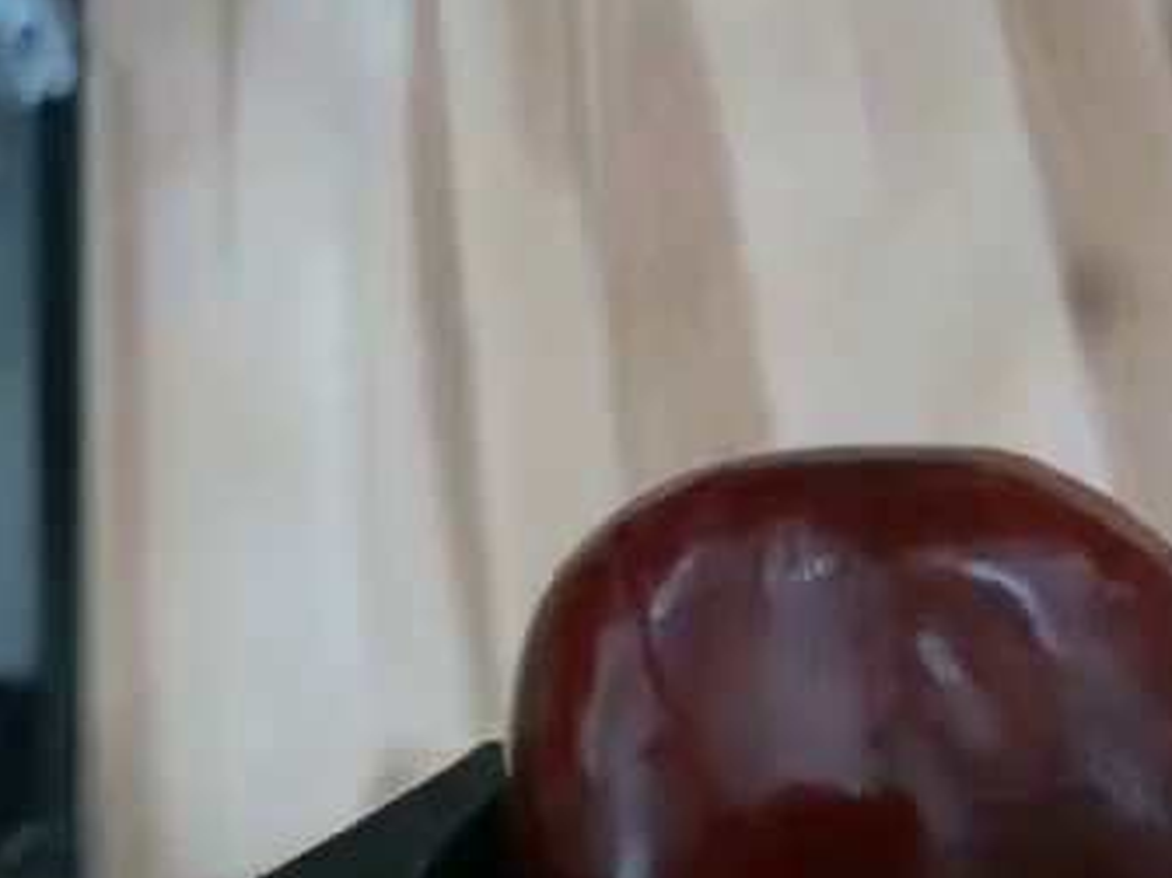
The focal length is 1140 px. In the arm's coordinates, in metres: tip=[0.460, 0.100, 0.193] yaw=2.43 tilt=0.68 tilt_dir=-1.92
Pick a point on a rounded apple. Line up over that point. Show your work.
Rounded apple: pixel (897, 837)
Where the gripper would land: (860, 792)
Offset right in the picture ≈ 0.009 m
Offset up in the picture ≈ -0.007 m
Picture right, in the arm's axes = (cos(yaw), sin(yaw)) = (cos(2.43), sin(2.43)) = (-0.757, 0.653)
Picture up, in the arm's axes = (-sin(yaw), cos(yaw)) = (-0.653, -0.757)
Move = offset right * picture right + offset up * picture up = 0.009 * (-0.757, 0.653) + (-0.007) * (-0.653, -0.757) = (-0.002, 0.011) m
Target = tip + move = (0.460, 0.100) + (-0.002, 0.011) = (0.458, 0.111) m
Length of the move = sqrt((-0.002)^2 + 0.011^2) = 0.011 m
Already lined up (within 0.02 m)? 0.011 < 0.02, so yes
